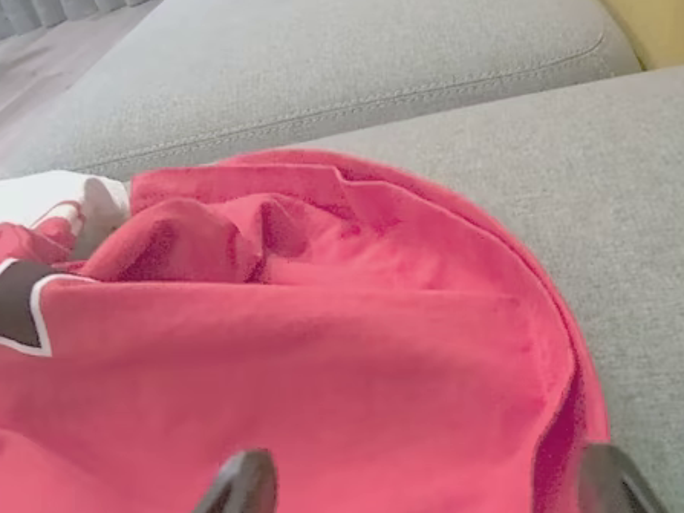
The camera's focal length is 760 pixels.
Which lies at a shorter distance from the camera: point <623, 424> or point <571, 153>?
(A) point <623, 424>
(B) point <571, 153>
A
How far into the scene is point <464, 440>, counting from the camera?
(A) 42.9 cm
(B) 17.1 cm
(C) 27.1 cm
B
Find the distance between the jersey located at <170, 382> and the camera.
(A) 38.3 cm
(B) 19.1 cm
(C) 9.5 cm
(D) 76.9 cm
B
